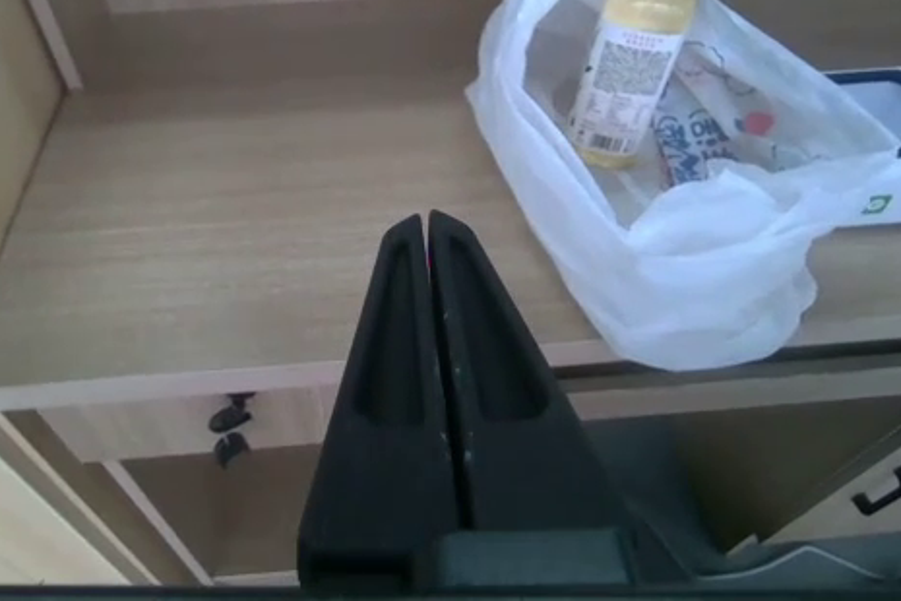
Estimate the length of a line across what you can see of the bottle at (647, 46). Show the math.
Real span ~ 5.6 cm
Opposite edges: (598, 30), (675, 55)
Span in the image = sqrt((675 - 598)**2 + (55 - 30)**2) = 81 px
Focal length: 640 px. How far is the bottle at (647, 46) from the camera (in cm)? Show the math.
Depth = focal length * real span / span in the image = 640 * 5.6 / 81 = 44.2 cm
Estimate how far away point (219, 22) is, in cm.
66.3
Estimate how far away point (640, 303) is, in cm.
36.4
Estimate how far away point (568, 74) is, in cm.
57.8
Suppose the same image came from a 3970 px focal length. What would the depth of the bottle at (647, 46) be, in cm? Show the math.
Depth = focal length * real span / span in the image = 3970 * 5.6 / 81 = 274.5 cm
